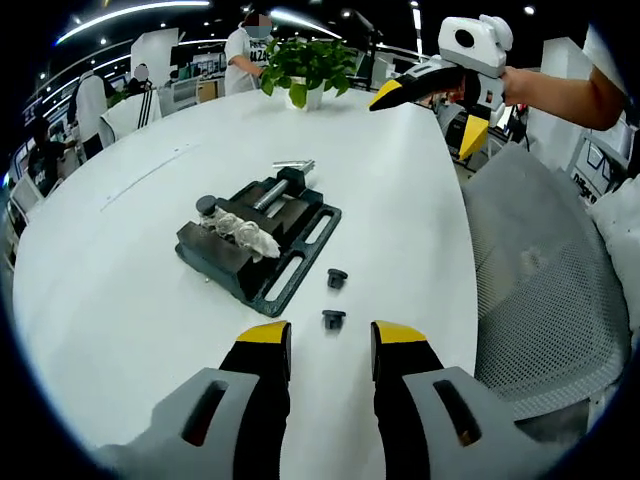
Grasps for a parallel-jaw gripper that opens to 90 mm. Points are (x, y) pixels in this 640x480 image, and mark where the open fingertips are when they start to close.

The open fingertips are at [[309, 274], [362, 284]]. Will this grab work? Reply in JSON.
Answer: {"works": true}

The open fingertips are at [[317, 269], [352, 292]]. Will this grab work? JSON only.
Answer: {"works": true}

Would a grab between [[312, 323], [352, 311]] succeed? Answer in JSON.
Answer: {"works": true}

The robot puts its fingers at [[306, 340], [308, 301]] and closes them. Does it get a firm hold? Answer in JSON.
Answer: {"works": false, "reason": "misses"}

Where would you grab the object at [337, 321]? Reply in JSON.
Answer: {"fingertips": [[332, 342], [333, 303]]}

